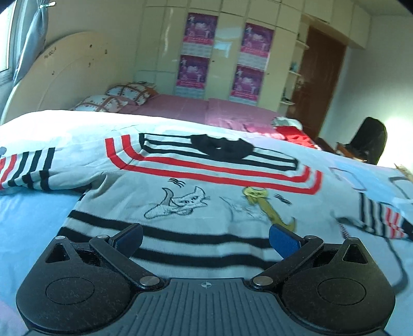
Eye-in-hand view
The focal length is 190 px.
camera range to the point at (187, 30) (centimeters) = 195
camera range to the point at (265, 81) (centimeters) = 237
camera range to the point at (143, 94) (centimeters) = 162
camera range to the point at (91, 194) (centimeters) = 25
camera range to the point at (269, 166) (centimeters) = 42
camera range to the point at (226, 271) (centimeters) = 20
